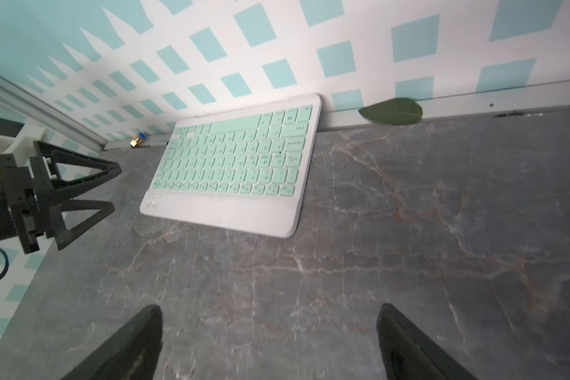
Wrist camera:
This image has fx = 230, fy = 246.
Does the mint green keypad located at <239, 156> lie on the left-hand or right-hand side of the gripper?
left

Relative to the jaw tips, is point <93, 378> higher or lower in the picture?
lower

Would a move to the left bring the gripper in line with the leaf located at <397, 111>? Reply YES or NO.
NO

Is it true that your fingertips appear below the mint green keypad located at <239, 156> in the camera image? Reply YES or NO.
YES

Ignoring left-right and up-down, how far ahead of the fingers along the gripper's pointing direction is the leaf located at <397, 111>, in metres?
0.170

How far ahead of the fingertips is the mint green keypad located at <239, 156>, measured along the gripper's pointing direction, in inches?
8.3

